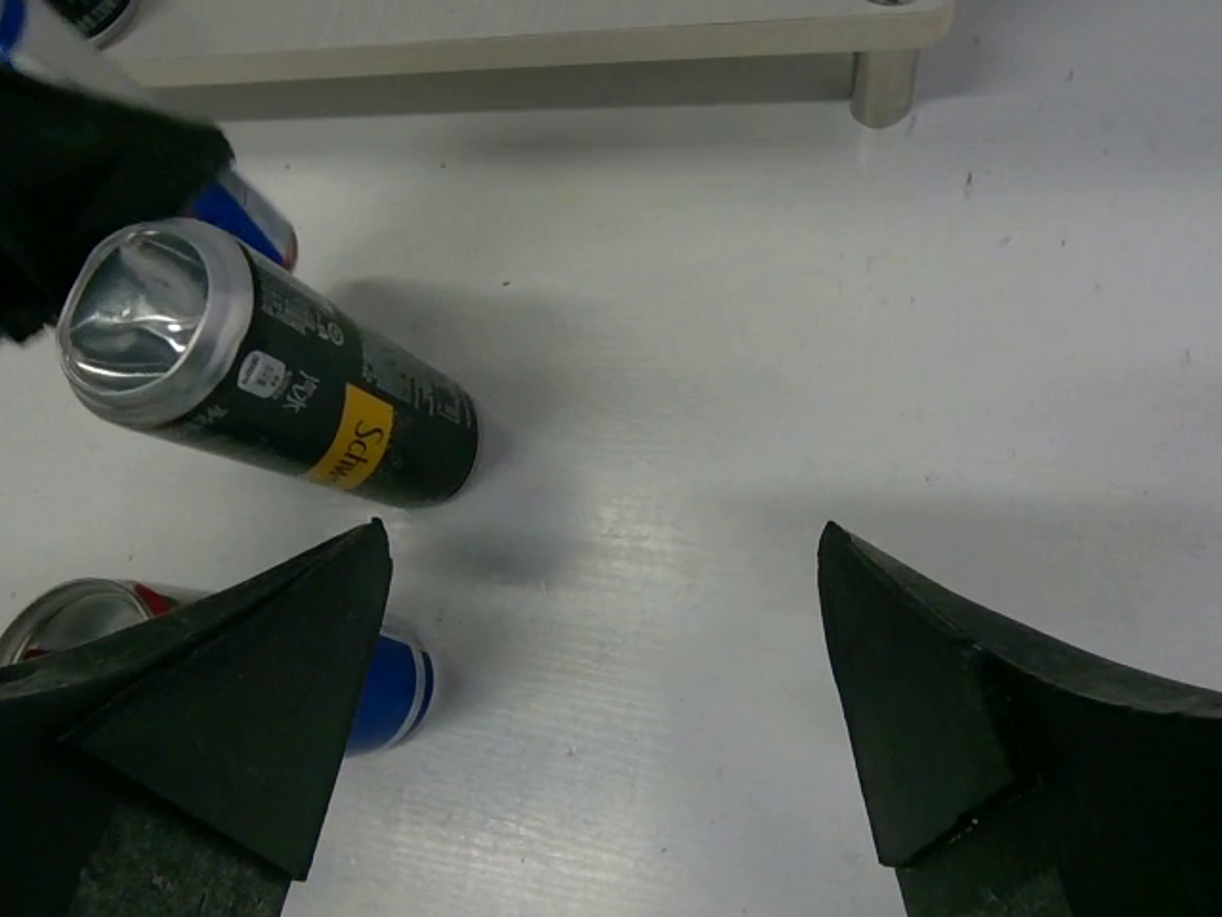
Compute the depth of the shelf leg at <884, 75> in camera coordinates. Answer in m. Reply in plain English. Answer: From the viewpoint of this photo, the shelf leg at <884, 75> is 0.285 m away.
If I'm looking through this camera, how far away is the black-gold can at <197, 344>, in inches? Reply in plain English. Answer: Seen from the camera, the black-gold can at <197, 344> lies at a depth of 7.0 in.
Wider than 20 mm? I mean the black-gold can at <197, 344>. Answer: Yes.
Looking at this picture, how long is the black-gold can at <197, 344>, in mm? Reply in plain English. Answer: Physically, the black-gold can at <197, 344> is about 145 mm in length.
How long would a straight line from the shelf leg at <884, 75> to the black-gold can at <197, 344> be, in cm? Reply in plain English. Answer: distance from the shelf leg at <884, 75> to the black-gold can at <197, 344> is roughly 25.6 cm
